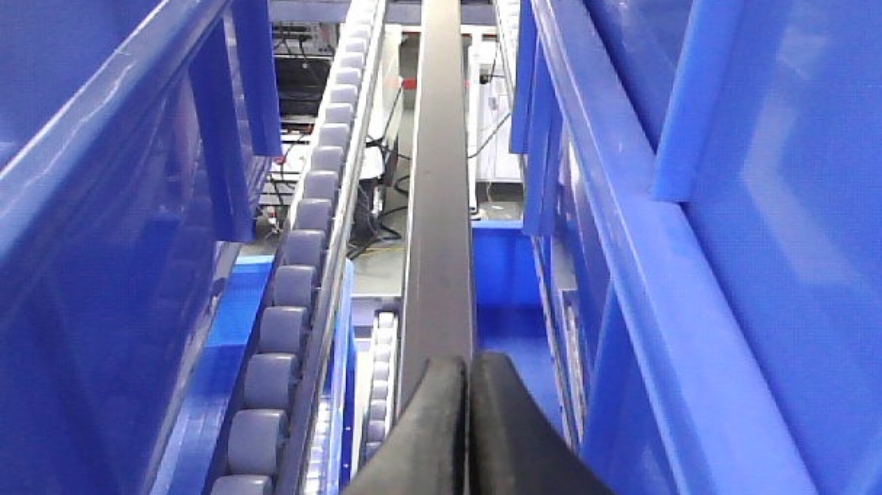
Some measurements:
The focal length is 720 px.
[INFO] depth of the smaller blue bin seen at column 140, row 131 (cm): 24.5
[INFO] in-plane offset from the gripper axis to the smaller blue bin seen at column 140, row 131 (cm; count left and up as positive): [10.8, 1.4]
